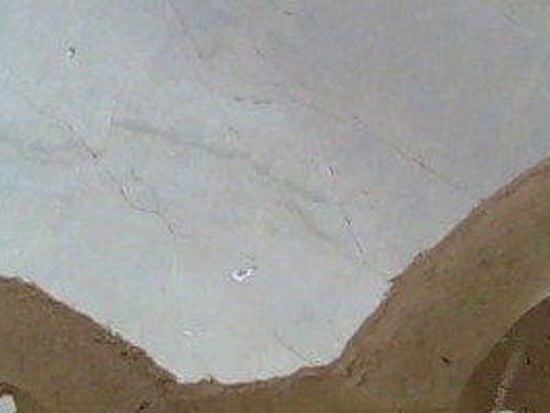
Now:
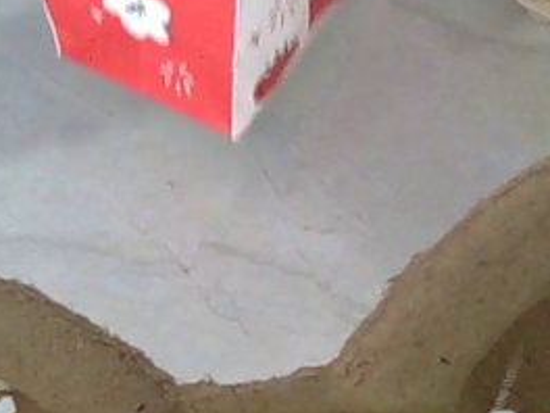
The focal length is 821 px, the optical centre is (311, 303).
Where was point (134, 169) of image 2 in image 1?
[26, 34]
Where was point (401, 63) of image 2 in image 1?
out of view
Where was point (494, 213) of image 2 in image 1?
moved
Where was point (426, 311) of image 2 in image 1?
moved
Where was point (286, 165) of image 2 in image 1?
[211, 23]
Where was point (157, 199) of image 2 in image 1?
[56, 69]
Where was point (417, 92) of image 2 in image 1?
out of view
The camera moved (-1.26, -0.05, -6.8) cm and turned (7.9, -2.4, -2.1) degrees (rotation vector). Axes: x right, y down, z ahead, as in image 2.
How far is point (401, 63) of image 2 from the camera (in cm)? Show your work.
Same point in image 1: out of view, so can't triangulate
Depth: about 47.9 cm
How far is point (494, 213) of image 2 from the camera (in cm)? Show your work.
Same point in image 1: it moved, so can't triangulate
Depth: about 6.7 cm
